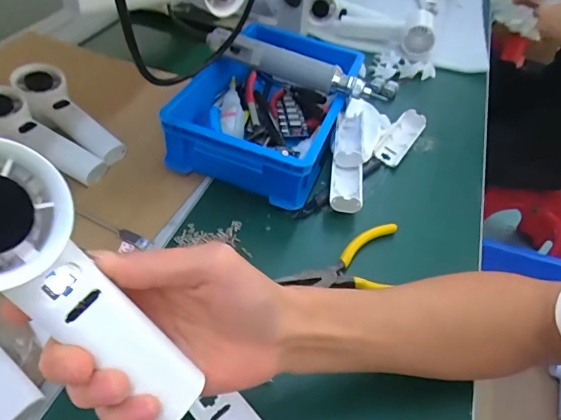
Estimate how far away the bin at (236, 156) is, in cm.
54.5
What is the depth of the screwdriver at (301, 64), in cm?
50.5
